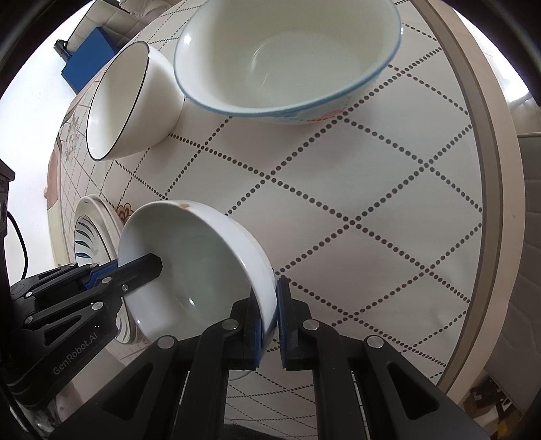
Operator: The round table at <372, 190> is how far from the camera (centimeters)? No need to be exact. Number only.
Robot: 11
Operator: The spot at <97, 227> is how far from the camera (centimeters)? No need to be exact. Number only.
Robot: 17
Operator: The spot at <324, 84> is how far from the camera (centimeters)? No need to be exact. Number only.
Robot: 11
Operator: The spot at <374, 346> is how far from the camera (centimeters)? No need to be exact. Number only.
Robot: 6
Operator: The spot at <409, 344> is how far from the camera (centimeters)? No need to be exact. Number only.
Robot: 12
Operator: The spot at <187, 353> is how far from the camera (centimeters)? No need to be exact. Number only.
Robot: 6
